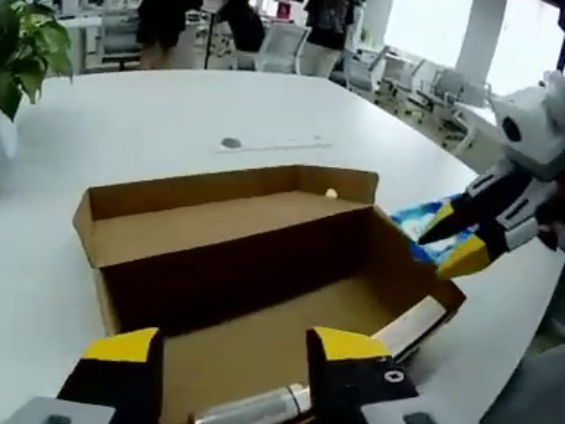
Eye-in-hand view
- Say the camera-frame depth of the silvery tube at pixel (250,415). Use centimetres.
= 19
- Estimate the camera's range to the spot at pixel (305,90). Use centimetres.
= 103
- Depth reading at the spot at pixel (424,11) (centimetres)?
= 430
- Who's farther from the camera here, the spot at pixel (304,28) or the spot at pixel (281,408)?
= spot at pixel (304,28)
